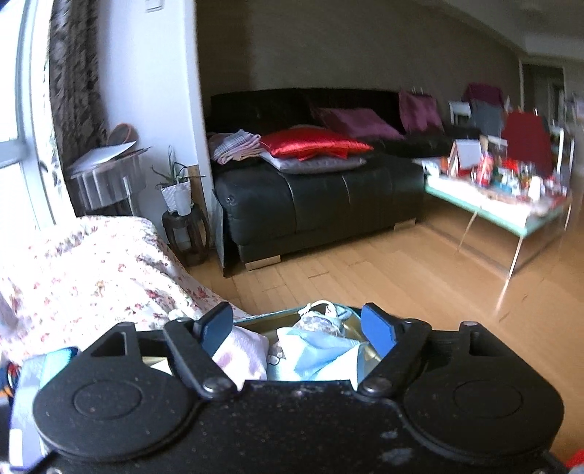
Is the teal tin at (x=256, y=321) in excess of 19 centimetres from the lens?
Yes.
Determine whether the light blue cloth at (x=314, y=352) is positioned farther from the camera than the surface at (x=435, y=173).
No.
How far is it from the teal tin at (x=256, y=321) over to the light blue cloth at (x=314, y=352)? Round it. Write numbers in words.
Twelve centimetres.
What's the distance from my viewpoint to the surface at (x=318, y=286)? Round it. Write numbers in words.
Ninety-nine centimetres.
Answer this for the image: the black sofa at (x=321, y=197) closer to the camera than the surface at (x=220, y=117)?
Yes.
